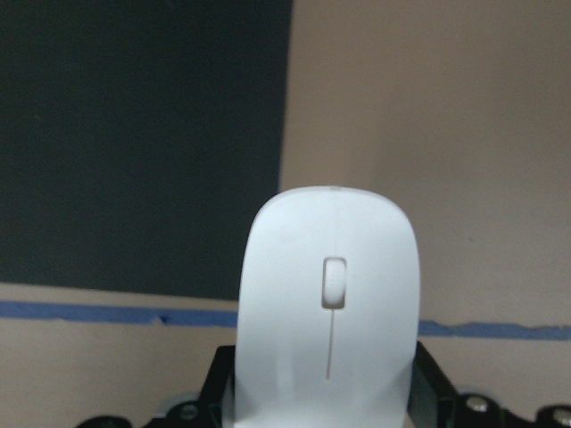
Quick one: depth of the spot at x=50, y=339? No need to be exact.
23 centimetres
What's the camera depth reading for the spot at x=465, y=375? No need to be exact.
26 centimetres
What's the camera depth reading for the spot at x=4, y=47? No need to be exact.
21 centimetres
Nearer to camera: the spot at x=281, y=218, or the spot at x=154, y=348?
the spot at x=281, y=218
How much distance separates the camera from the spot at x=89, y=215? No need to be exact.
22 centimetres
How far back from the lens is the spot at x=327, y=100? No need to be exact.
23 centimetres
